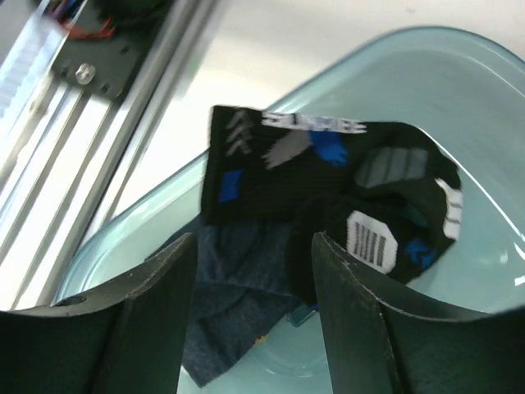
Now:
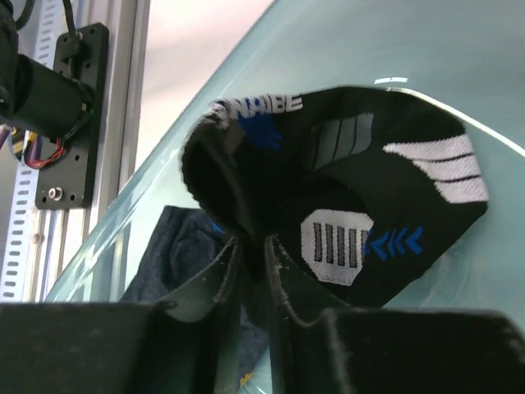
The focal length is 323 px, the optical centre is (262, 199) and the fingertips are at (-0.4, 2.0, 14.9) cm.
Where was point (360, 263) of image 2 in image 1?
[390, 264]
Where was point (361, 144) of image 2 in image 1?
[415, 173]
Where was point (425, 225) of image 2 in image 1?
[437, 248]
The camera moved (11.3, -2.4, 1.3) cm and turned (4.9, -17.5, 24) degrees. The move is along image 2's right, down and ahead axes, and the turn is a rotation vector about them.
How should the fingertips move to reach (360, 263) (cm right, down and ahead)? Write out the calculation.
Same point in image 1: (390, 264)
Lens distortion: small
Corrected for the turn = (390, 264) rotated by (-4.9, 17.5, -24) degrees = (552, 214)
Parallax in x = 552 - 360 = 192 px
Pixels from centre = 552 - 262 = 290 px
Depth = (focal length * move right - pixels from centre * move ahead) / parallax = (323 * 11.3 - 290 * 1.3) / 192 = (3649.9 - 377) / 192 = 3272.9 / 192 = 17.0 cm
Right of the camera = (x - centre x) * depth / focal length = (360 - 262) * 17.0 / 323 = 5.2 cm
Down from the camera = (y - centre y) * depth / focal length = (263 - 199) * 17.0 / 323 = 3.4 cm
Offset = (right, down, depth) - fingertips = (5.2, 3.4, 17.0) - (-0.4, 2.0, 14.9) = (5.6, 1.4, 2.1) cm
If I closed now, would that point be between the fingertips? no
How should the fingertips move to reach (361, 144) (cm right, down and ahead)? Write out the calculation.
Same point in image 1: (415, 173)
Lens distortion: small
Corrected for the turn = (415, 173) rotated by (-4.9, 17.5, -24) degrees = (529, 102)
Parallax in x = 529 - 361 = 168 px
Pixels from centre = 529 - 262 = 267 px
Depth = (focal length * move right - pixels from centre * move ahead) / parallax = (323 * 11.3 - 267 * 1.3) / 168 = (3649.9 - 347.1) / 168 = 3302.8 / 168 = 19.7 cm
Right of the camera = (x - centre x) * depth / focal length = (361 - 262) * 19.7 / 323 = 6.0 cm
Down from the camera = (y - centre y) * depth / focal length = (144 - 199) * 19.7 / 323 = -3.4 cm
Offset = (right, down, depth) - fingertips = (6.0, -3.4, 19.7) - (-0.4, 2.0, 14.9) = (6.4, -5.4, 4.8) cm
If I closed now, would that point be between the fingertips? no
